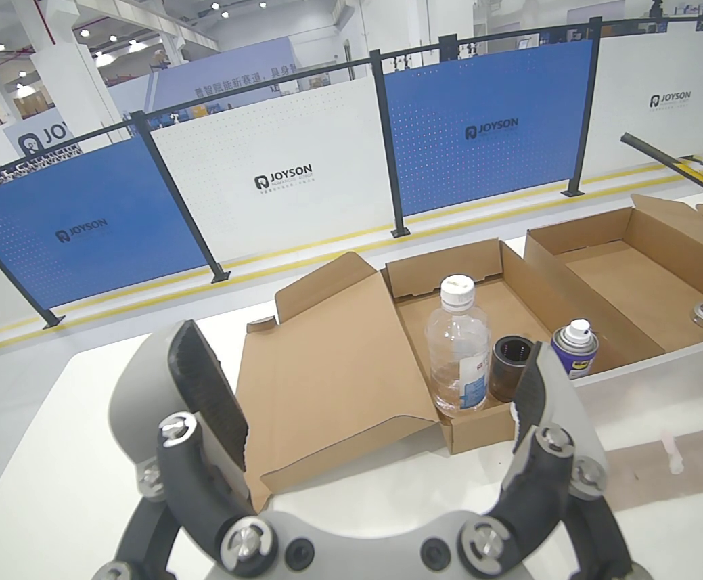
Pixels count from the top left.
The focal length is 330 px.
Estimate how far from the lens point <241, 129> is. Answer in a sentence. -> It's 7.1 ft away.
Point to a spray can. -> <574, 349>
